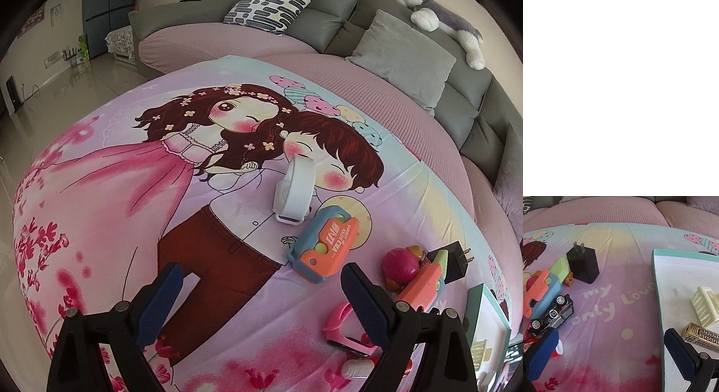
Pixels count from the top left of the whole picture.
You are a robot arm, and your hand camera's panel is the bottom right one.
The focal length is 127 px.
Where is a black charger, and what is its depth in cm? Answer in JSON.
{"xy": [583, 265], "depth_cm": 17.4}
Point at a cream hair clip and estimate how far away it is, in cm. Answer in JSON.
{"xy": [708, 307], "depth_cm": 11.7}
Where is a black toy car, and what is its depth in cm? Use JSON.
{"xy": [552, 314], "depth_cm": 13.8}
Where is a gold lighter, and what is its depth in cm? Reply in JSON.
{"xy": [708, 338], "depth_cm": 10.4}
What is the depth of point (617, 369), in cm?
12.0
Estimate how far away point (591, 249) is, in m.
0.18
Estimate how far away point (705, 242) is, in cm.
25.7
